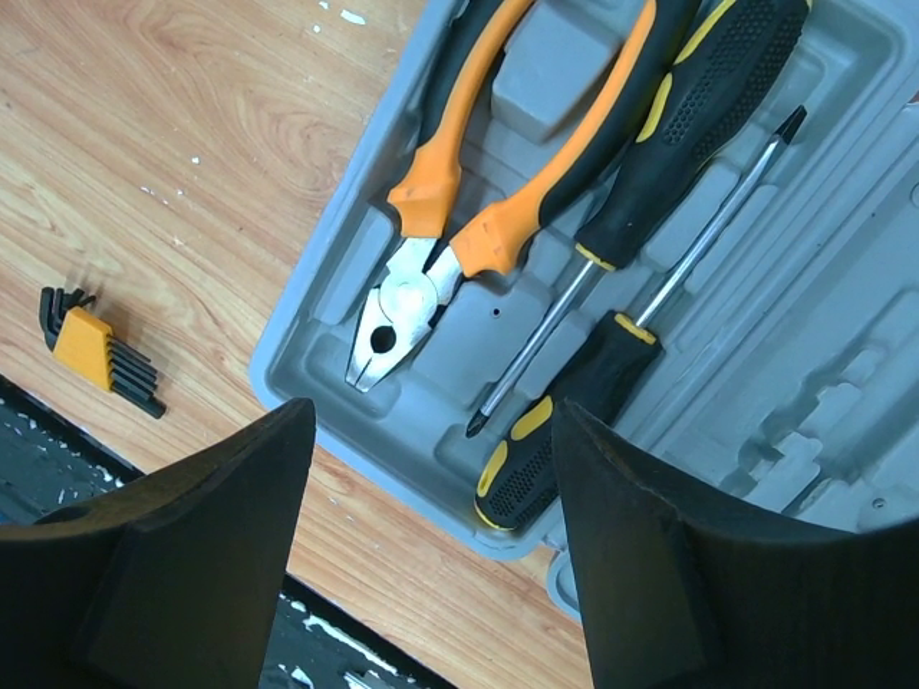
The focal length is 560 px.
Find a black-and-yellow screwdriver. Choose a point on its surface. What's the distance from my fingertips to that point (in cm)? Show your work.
Where the fingertips would meet: at (431, 414), depth ≈ 14.9 cm
Black-and-yellow screwdriver: at (600, 376), depth ≈ 17.3 cm
Forward = object depth - fingertip depth = 17.3 - 14.9 = 2.4 cm
Right of the fingertips ≈ 5.2 cm
Down from the fingertips ≈ -0.8 cm
Straight-line distance = √(forward² + right² + down²) = √(2.4² + 5.2² + (-0.8)²) = 5.8 cm
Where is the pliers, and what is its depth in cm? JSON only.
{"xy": [428, 264], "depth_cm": 17.9}
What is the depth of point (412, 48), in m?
0.160
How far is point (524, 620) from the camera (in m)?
0.230
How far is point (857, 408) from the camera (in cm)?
17.4
